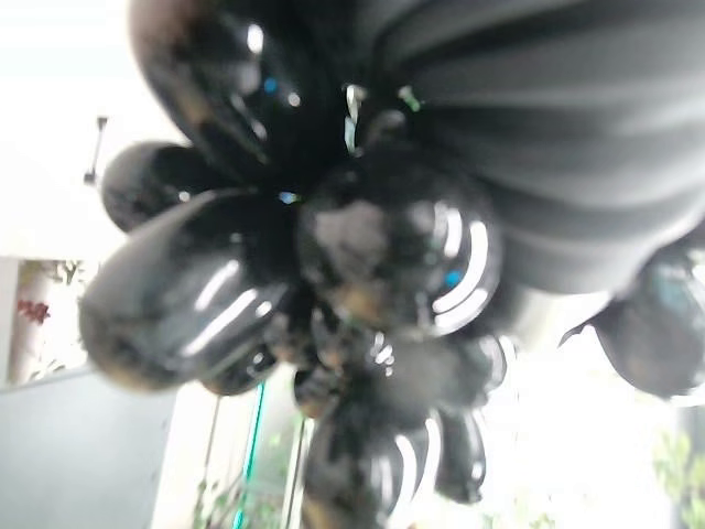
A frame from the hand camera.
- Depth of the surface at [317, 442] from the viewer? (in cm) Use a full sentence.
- The camera is separated from the surface at [317, 442] by 7.4 centimetres.
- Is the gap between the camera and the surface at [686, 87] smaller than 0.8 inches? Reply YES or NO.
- NO.
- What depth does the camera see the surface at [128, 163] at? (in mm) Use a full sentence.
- In camera coordinates, the surface at [128, 163] has a depth of 72 millimetres.
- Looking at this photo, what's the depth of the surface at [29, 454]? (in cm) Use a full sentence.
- The distance between the lens and the surface at [29, 454] is 37.5 centimetres.
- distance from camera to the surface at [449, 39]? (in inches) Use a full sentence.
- The distance from the camera to the surface at [449, 39] is 2.0 inches.
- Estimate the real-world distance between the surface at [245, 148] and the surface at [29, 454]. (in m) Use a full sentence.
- The surface at [245, 148] and the surface at [29, 454] are 0.510 metres apart.
